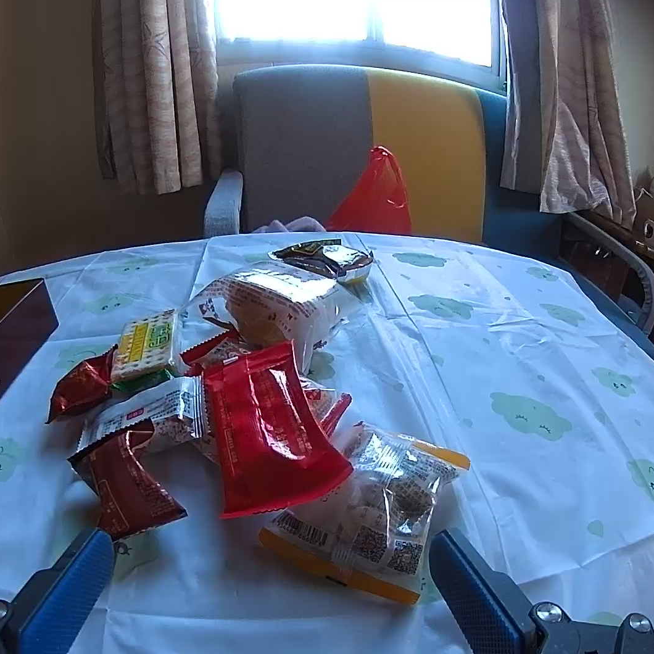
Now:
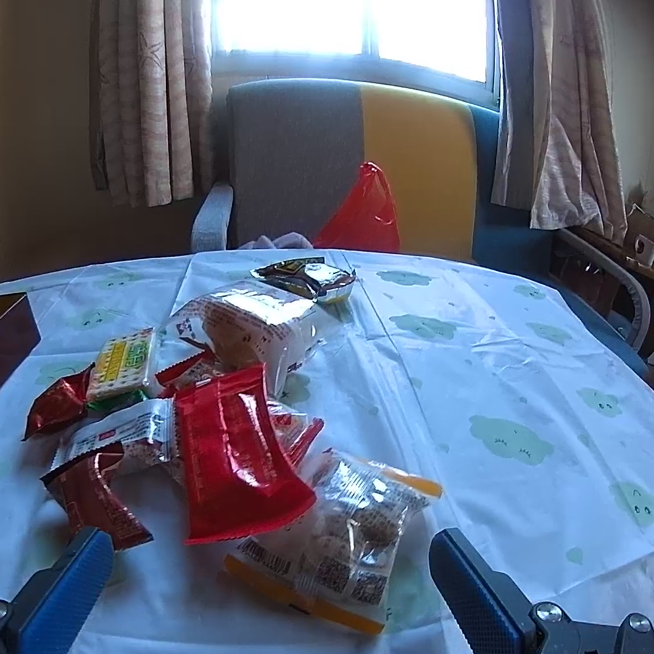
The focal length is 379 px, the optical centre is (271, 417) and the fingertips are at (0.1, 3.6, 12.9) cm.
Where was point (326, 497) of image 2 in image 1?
[361, 468]
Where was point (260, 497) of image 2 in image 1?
[296, 469]
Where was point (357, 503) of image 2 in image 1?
[392, 472]
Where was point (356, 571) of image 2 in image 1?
[392, 540]
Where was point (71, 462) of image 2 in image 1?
[100, 441]
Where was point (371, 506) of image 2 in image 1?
[406, 476]
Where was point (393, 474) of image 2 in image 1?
[423, 446]
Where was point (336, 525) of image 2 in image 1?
[372, 495]
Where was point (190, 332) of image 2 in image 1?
[213, 312]
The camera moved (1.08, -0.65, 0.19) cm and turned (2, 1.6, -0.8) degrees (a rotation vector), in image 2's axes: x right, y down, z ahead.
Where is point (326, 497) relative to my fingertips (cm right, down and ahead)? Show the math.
Same point in image 1: (361, 468)
Lens distortion: small
Without the rotation = (361, 468) rotated by (-2, -1.6, 0.8) degrees = (350, 482)
Parallax in x = 350 - 326 = 24 px
Pixels from centre = 350 - 271 = 79 px
Depth = (focal length × move right - pixels from centre × move ahead) / parallax = (379 × 1.08 - 79 × 0.19) / 24 = (409.32 - 15.01) / 24 = 394.31 / 24 = 16.4 cm
Right of the camera = (x - centre x) × depth / focal length = (326 - 271) × 16.4 / 379 = 2.4 cm
Down from the camera = (y - centre y) × depth / focal length = (497 - 417) × 16.4 / 379 = 3.5 cm
From the fingertips = (right, down, depth) - fingertips = (2.4, 3.5, 16.4) - (0.1, 3.6, 12.9) = (2.3, -0.1, 3.5) cm
Is that point where the fingertips would close? no
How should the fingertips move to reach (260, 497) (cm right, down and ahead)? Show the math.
Same point in image 1: (296, 469)
Lens distortion: small
Without the rotation = (296, 469) rotated by (-2, -1.6, 0.8) degrees = (285, 483)
Parallax in x = 285 - 260 = 25 px
Pixels from centre = 285 - 271 = 14 px
Depth = (focal length × move right - pixels from centre × move ahead) / parallax = (379 × 1.08 - 14 × 0.19) / 25 = (409.32 - 2.66) / 25 = 406.66 / 25 = 16.3 cm
Right of the camera = (x - centre x) × depth / focal length = (260 - 271) × 16.3 / 379 = -0.5 cm
Down from the camera = (y - centre y) × depth / focal length = (497 - 417) × 16.3 / 379 = 3.4 cm
From the fingertips = (right, down, depth) - fingertips = (-0.5, 3.4, 16.3) - (0.1, 3.6, 12.9) = (-0.6, -0.2, 3.4) cm
Is that point where the fingertips would close? no
